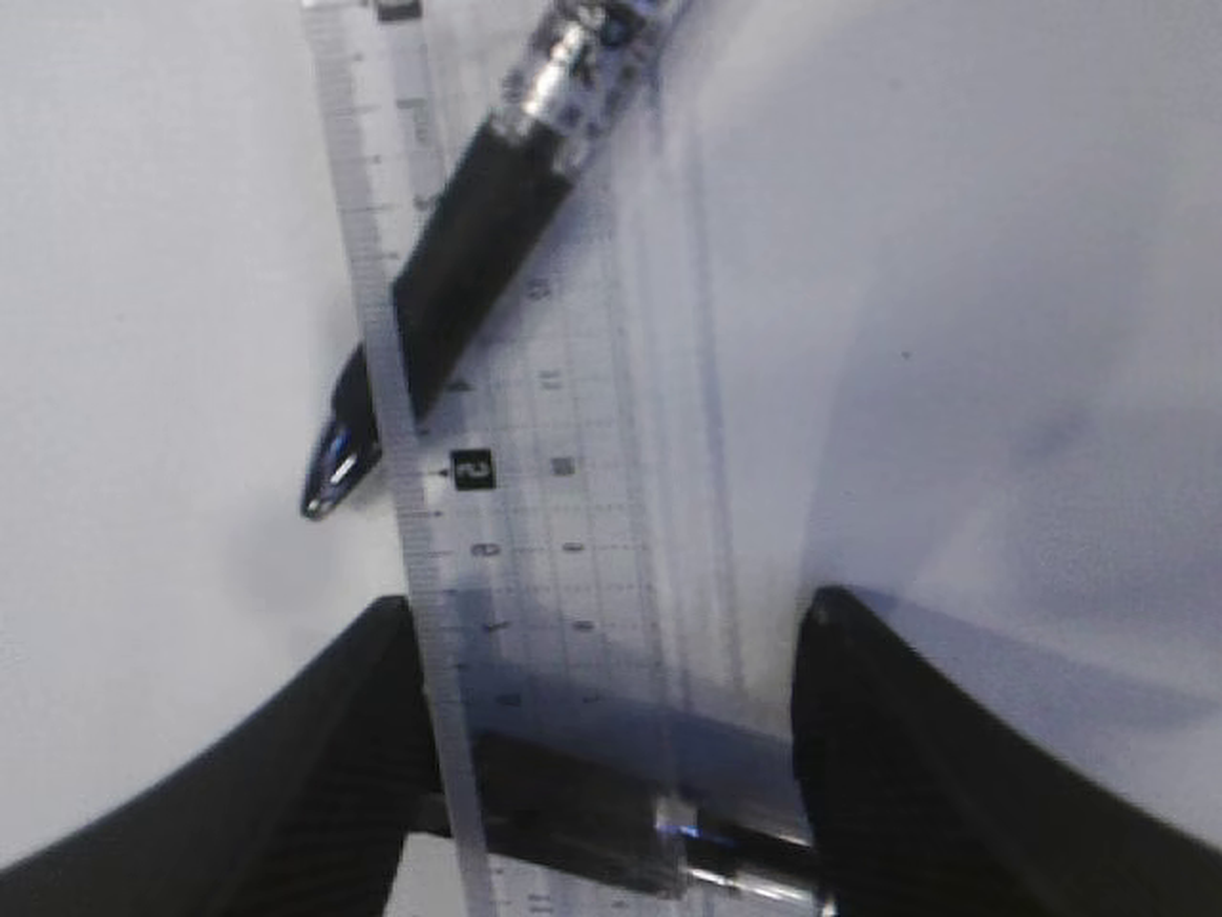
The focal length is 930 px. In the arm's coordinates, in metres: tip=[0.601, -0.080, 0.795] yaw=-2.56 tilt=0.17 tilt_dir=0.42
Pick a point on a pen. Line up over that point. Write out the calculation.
Pen: pixel (592, 48)
Spot straight below the gripper: (605, 618)
Offset right in the image ~ -0.001 m
Offset up in the image ~ 0.068 m
Image right, in the arm's axes = (cos(yaw), sin(yaw)) = (cos(-2.56), sin(-2.56)) = (-0.836, -0.549)
Image up, in the arm's axes = (-sin(yaw), cos(yaw)) = (0.549, -0.836)
Move = offset right * image right + offset up * image up = -0.001 * (-0.836, -0.549) + 0.068 * (0.549, -0.836) = (0.038, -0.056) m
Goal = tip + move = (0.601, -0.080) + (0.038, -0.056) = (0.639, -0.136) m
Distance to move = sqrt(0.038**2 + (-0.056)**2) = 0.068 m
Lined up to begin with (within 0.02 m)? 0.068 >= 0.02, so no
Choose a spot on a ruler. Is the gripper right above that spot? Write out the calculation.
Ruler: pixel (562, 501)
Spot straight below the gripper: (605, 618)
Offset right in the image ~ -0.005 m
Offset up in the image ~ 0.019 m
Image right, in the arm's axes = (cos(yaw), sin(yaw)) = (cos(-2.56), sin(-2.56)) = (-0.836, -0.549)
Image up, in the arm's axes = (-sin(yaw), cos(yaw)) = (0.549, -0.836)
Move = offset right * image right + offset up * image up = -0.005 * (-0.836, -0.549) + 0.019 * (0.549, -0.836) = (0.015, -0.013) m
Goal = tip + move = (0.601, -0.080) + (0.015, -0.013) = (0.616, -0.093) m
Distance to move = sqrt(0.015**2 + (-0.013)**2) = 0.01985 m
Lined up (within 0.02 m)? 0.01985 < 0.02, so yes
